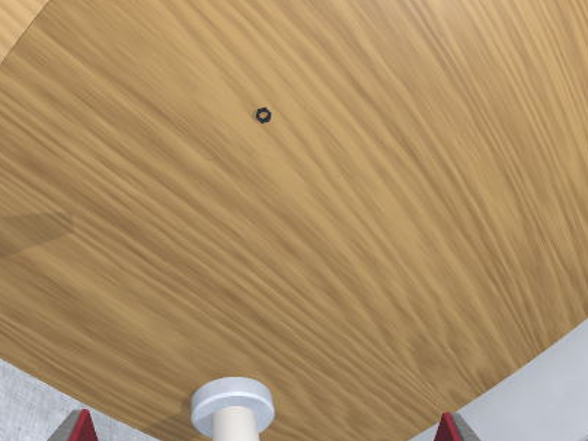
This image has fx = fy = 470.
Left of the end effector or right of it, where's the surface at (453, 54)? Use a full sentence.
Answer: To line up with the surface at (453, 54), the gripper must shift right.
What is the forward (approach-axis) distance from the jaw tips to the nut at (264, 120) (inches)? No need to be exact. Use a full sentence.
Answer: The nut at (264, 120) lies ahead of the gripper tips, along the gripper axis, by 9 inches.
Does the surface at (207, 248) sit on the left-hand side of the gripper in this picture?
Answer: yes
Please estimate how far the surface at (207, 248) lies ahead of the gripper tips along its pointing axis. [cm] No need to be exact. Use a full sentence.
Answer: The axial distance from the jaws to the surface at (207, 248) is 25 centimetres.
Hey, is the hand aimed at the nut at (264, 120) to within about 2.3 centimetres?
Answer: no
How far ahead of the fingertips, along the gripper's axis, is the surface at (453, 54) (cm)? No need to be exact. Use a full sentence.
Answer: Along the gripper's pointing direction, the surface at (453, 54) lies ahead of the fingertips by 25 centimetres.
